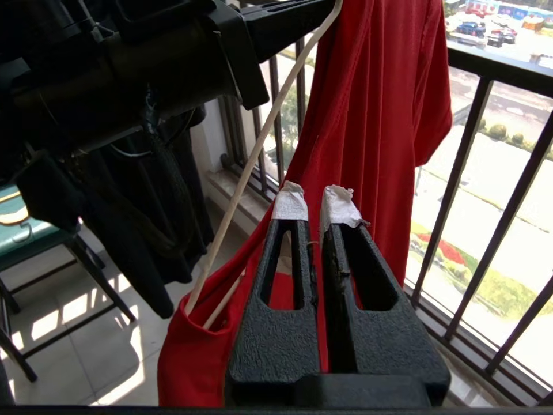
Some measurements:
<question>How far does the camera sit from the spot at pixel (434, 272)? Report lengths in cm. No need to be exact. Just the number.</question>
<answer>106</answer>
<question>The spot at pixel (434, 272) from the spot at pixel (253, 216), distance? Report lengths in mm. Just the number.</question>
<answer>785</answer>
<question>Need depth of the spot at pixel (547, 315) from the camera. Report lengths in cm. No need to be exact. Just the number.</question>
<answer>79</answer>
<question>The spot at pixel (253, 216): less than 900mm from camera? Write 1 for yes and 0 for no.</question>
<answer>0</answer>
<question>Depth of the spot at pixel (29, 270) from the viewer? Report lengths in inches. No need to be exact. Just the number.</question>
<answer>67</answer>
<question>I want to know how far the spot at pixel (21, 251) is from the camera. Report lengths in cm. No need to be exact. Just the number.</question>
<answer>111</answer>
